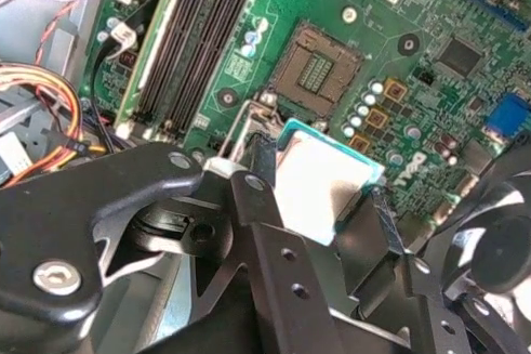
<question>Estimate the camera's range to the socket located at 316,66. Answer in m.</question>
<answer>Approximately 0.242 m.</answer>
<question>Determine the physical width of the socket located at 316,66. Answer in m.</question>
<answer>0.041 m wide.</answer>
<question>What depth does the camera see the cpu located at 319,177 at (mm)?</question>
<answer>I'd estimate 148 mm.</answer>
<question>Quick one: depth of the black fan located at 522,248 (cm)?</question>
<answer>Around 17.8 cm.</answer>
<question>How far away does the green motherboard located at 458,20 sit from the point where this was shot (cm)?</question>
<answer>I'd say 23.0 cm.</answer>
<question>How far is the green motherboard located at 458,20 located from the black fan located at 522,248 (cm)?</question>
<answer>I'd say 13.0 cm.</answer>
